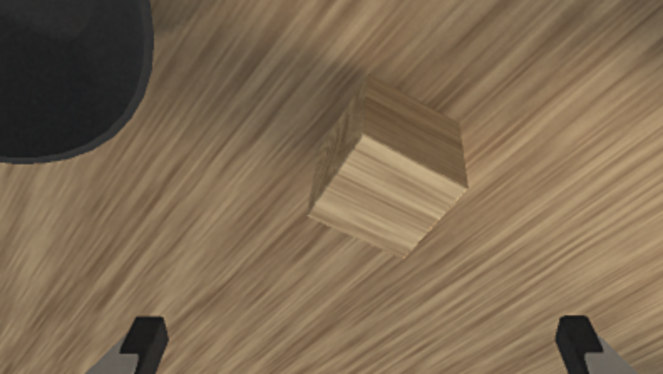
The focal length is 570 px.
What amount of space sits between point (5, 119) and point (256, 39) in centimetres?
10.2

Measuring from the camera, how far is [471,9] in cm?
20.4

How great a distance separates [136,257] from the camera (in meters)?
0.304

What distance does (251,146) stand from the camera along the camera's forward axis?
252 millimetres

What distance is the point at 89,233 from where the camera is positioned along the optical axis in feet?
0.970

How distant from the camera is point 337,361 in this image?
0.347m

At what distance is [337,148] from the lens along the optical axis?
0.217 meters

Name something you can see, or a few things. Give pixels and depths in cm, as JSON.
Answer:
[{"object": "block", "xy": [387, 170], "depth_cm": 19.8}]

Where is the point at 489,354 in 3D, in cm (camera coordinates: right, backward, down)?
(9.4, -32.9, 9.9)

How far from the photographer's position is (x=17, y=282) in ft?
1.068

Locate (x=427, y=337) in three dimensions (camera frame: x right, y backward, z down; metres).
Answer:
(0.056, -0.325, 0.087)

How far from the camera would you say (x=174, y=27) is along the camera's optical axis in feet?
0.724

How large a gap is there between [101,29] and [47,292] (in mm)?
179
